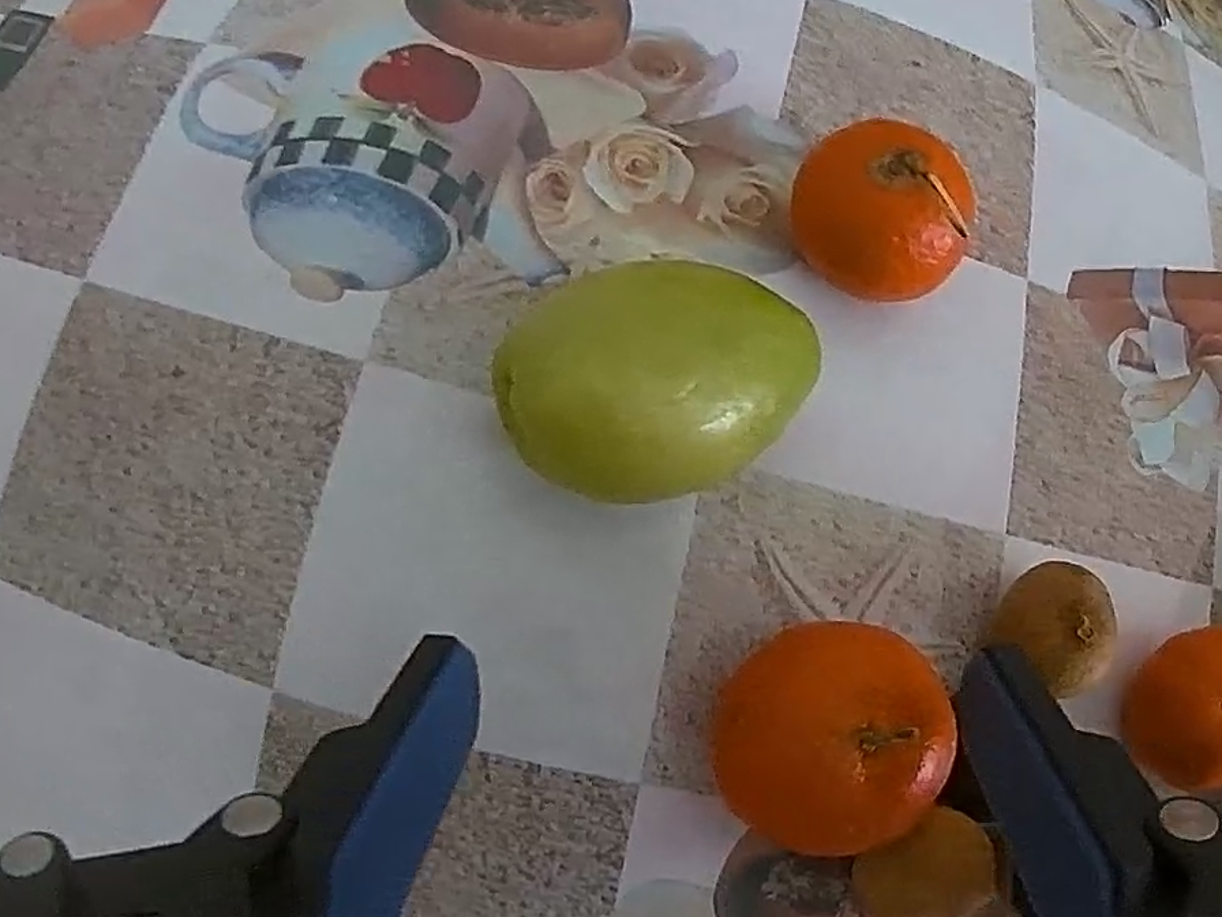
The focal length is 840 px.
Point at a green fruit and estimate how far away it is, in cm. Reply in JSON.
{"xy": [640, 384], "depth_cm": 12.2}
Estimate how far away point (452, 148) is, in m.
0.160
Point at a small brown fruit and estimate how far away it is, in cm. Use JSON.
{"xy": [1056, 612], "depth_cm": 14.5}
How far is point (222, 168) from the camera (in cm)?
14.7
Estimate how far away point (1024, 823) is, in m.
0.088
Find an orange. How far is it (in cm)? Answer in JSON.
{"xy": [836, 723], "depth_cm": 11.8}
